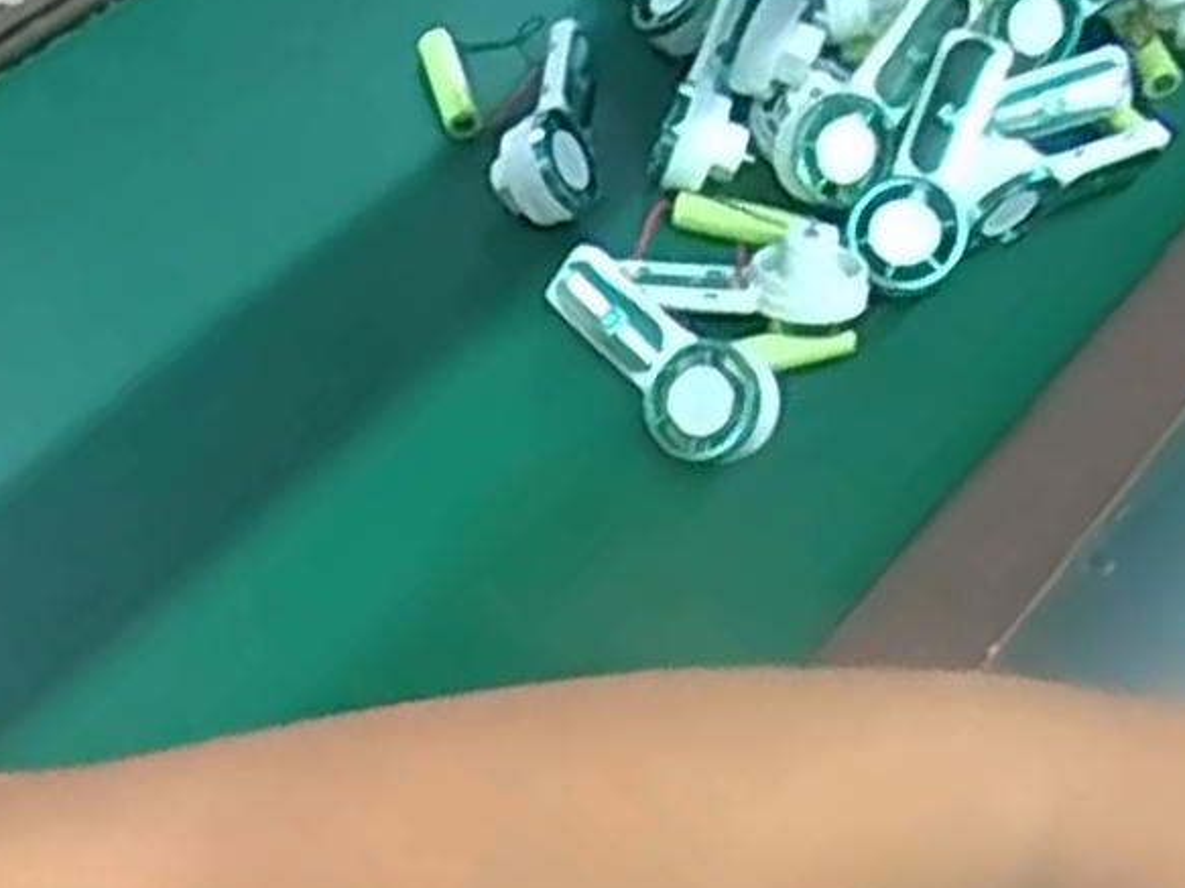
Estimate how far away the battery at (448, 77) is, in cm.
63.1
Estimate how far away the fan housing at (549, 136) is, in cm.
60.1
